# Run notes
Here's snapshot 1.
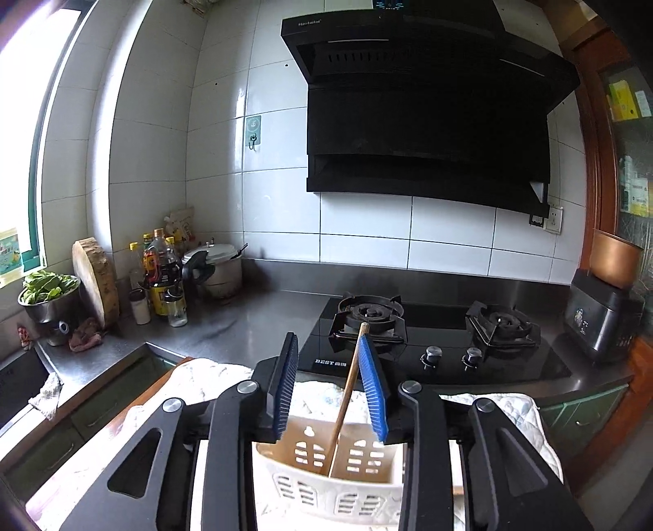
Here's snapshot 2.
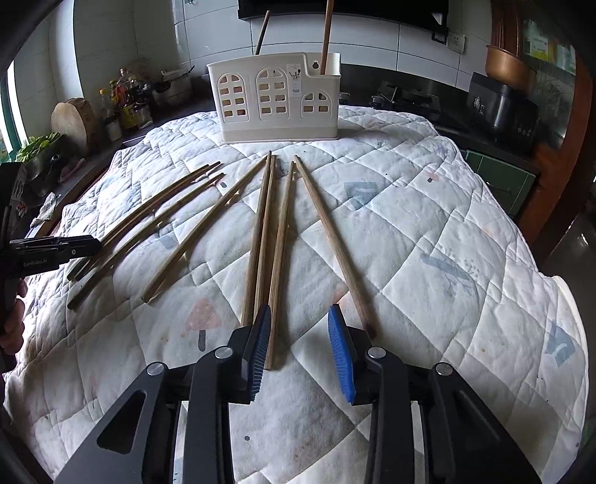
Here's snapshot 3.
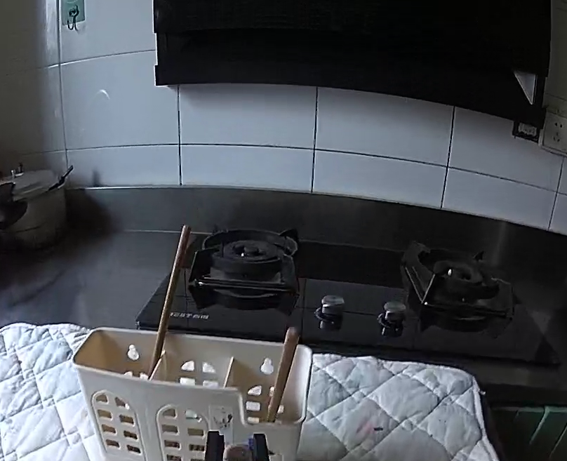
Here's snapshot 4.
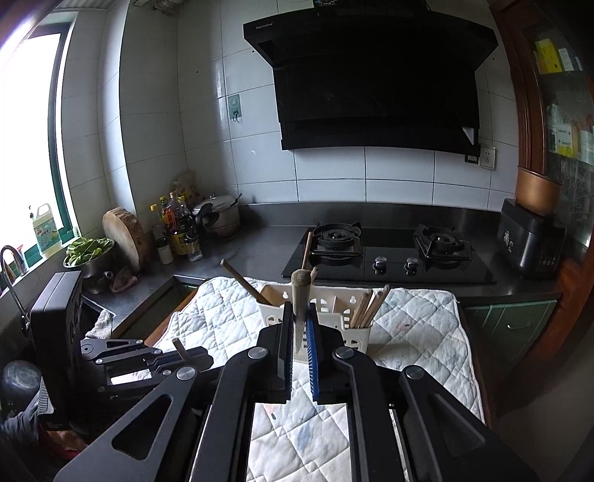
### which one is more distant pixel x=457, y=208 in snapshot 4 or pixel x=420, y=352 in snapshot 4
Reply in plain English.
That would be pixel x=457, y=208 in snapshot 4.

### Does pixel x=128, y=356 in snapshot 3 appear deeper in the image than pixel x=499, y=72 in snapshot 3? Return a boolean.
False

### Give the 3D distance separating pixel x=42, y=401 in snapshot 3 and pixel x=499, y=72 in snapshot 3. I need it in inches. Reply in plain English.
About 43.2in.

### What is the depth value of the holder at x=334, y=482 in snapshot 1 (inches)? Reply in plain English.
Its depth is about 5.8in.

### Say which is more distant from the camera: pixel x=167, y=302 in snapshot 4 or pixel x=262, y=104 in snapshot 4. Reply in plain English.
Pixel x=262, y=104 in snapshot 4 lies farther out.

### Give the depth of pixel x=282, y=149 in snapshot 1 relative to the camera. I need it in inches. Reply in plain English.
About 34.0in.

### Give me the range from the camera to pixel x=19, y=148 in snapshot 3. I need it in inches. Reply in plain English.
Its depth is about 42.4in.

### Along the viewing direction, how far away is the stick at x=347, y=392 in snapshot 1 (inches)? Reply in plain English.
About 7.8in.

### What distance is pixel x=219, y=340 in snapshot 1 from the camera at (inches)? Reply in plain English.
Roughly 24.8in from the viewpoint.

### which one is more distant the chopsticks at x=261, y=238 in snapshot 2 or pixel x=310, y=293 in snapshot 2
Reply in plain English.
That would be the chopsticks at x=261, y=238 in snapshot 2.

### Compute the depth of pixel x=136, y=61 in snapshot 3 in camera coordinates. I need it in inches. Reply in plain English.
Depth: 39.2in.

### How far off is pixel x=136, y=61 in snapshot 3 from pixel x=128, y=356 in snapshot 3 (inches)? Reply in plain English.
Approximately 34.1in.

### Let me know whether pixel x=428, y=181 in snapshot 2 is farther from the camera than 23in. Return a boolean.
False

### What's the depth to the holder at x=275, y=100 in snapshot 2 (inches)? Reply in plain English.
Looks like 10.9in.

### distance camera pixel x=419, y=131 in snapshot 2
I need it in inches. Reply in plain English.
Pixel x=419, y=131 in snapshot 2 sits about 14.6in away.

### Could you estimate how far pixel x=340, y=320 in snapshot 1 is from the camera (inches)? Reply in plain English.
It's about 26.6in away.

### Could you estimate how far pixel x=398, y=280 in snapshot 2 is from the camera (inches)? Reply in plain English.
That's 6.3in.

